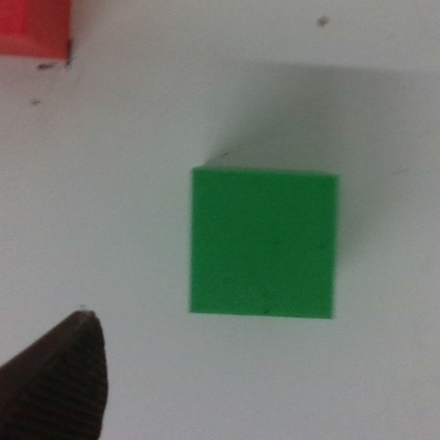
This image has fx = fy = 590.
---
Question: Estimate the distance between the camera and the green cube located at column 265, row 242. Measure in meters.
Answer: 0.191 metres

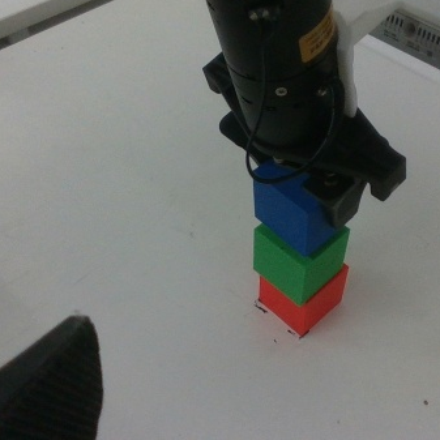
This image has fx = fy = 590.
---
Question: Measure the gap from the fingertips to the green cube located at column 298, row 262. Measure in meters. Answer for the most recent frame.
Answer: 0.290 metres

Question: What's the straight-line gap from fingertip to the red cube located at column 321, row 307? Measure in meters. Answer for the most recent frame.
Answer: 0.360 metres

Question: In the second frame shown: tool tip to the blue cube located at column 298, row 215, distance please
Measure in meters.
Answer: 0.250 metres

